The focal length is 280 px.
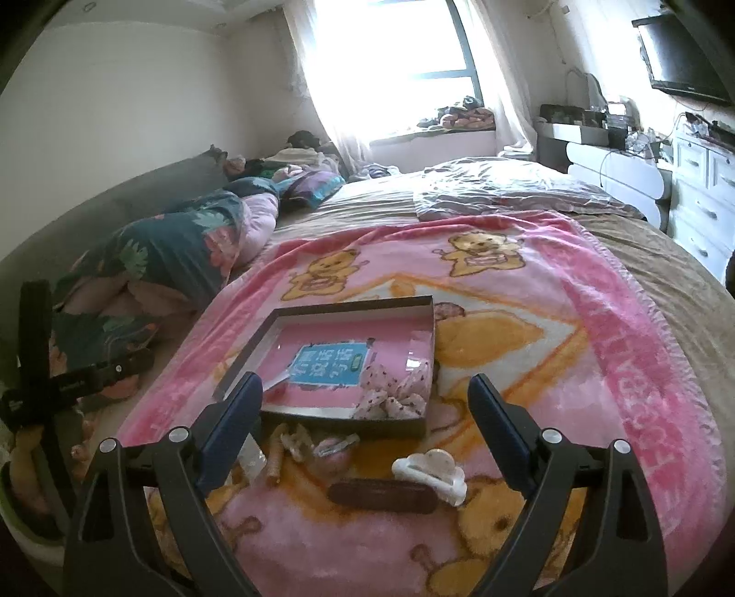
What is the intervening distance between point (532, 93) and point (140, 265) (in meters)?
3.210

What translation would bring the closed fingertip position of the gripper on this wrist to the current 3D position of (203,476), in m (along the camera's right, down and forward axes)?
(-0.049, 0.016, -0.067)

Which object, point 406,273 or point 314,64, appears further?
point 314,64

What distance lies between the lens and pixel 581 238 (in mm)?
515

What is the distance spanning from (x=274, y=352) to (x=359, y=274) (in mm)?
263

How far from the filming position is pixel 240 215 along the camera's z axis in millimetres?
766

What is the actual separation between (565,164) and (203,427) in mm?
2651

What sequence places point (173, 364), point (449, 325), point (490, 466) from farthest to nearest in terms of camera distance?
point (173, 364)
point (449, 325)
point (490, 466)

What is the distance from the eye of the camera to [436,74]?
2333 millimetres

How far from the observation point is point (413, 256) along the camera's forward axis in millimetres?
643

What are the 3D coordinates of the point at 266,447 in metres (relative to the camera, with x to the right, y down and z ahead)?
(-0.125, 0.185, 0.308)

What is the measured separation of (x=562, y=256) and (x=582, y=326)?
22.3cm

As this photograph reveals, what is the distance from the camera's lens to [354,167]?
252.4cm

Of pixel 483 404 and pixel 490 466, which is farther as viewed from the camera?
pixel 490 466

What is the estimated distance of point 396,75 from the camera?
2362 mm

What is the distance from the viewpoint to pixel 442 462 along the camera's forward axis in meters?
0.226

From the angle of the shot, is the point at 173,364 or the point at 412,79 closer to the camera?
the point at 173,364

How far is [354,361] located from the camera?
40.6cm

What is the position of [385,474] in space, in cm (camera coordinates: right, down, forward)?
(2.2, 17.8, 25.2)

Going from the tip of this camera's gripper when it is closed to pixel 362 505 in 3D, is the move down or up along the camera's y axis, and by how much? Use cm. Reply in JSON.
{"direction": "down", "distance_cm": 15.8}

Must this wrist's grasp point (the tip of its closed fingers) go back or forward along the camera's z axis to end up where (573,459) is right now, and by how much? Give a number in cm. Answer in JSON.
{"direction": "back", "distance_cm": 7.4}

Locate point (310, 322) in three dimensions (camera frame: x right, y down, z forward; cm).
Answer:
(-10.1, 3.8, 51.7)

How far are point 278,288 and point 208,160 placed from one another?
1794 mm

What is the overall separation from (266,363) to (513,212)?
0.751 metres

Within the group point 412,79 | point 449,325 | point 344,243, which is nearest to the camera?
point 449,325

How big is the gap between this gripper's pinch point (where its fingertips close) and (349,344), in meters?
0.312

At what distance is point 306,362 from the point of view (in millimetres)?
430
